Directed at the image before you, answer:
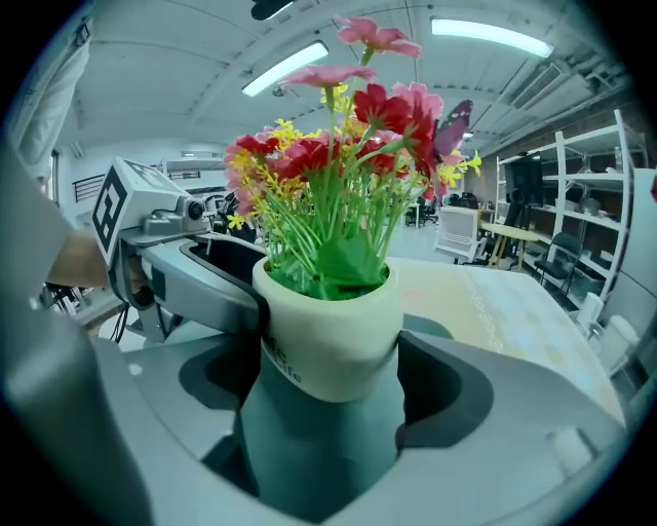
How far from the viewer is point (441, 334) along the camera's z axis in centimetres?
13.7

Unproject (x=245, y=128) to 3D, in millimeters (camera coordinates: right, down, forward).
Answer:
(-1895, -2853, 2635)

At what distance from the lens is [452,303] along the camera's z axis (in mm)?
194

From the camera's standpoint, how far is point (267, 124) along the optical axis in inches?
106.99

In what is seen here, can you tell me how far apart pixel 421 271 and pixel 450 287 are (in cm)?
7.3

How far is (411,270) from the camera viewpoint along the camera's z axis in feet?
1.021

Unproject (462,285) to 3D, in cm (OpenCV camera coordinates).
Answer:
(24.3, 5.3, 23.4)

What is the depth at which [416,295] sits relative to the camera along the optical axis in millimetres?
230

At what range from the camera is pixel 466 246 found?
1.332 metres

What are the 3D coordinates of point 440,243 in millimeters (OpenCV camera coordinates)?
(1287, -145, 1591)

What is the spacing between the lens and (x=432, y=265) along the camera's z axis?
325 mm

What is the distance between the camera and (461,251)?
1386 millimetres

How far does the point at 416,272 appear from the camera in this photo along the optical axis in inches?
11.89
